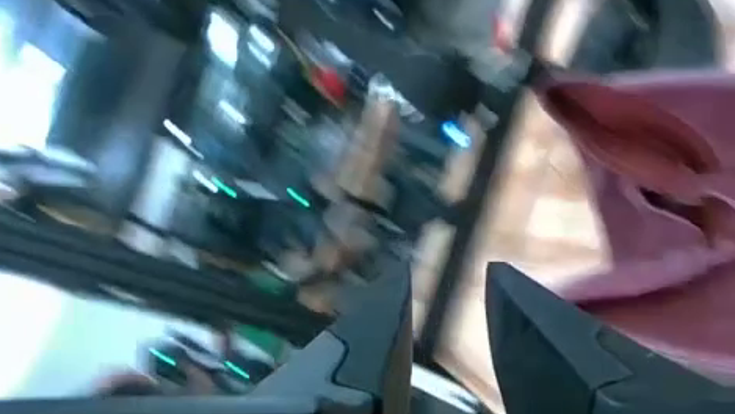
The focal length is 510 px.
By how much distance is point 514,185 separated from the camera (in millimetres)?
644

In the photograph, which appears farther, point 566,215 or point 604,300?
point 566,215

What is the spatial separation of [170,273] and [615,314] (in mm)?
492

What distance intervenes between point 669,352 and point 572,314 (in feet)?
0.666

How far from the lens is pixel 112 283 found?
0.590 m

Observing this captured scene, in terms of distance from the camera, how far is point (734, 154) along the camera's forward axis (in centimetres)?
24.5

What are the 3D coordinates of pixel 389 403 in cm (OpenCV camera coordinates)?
(0.3, 2.5, 6.6)

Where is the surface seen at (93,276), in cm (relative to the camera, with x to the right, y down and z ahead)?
(-30.0, 7.6, 58.4)

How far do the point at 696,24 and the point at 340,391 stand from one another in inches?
17.75

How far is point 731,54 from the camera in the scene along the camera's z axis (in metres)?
0.372

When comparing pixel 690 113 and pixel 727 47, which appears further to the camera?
pixel 727 47

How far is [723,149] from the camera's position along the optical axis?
24.8 centimetres

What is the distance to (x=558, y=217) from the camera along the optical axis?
52.8 centimetres

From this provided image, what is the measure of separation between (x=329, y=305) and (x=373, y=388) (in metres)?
0.602

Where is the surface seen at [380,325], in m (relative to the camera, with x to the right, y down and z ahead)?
(0.002, 0.018, 0.076)

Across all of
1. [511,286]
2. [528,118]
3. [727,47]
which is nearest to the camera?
[511,286]

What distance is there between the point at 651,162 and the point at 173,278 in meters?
0.513

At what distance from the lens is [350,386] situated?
2.38 inches

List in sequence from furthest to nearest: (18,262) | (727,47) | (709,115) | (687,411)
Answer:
(18,262)
(727,47)
(709,115)
(687,411)

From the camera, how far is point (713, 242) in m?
0.249

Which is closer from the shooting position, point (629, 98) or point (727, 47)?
point (629, 98)

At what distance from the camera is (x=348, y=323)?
3.06 inches

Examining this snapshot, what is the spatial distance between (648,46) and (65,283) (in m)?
0.649
